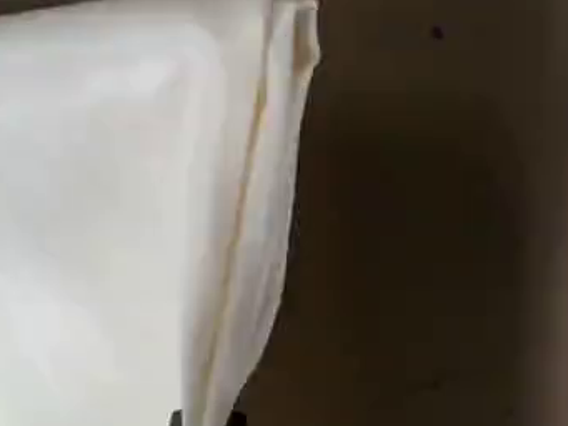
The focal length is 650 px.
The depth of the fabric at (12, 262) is 22.0 centimeters.
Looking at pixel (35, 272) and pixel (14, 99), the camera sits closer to pixel (14, 99).
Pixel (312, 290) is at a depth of 20.8 centimeters.
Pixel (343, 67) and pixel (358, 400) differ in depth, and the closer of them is pixel (343, 67).
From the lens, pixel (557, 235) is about 18.4 centimeters away.
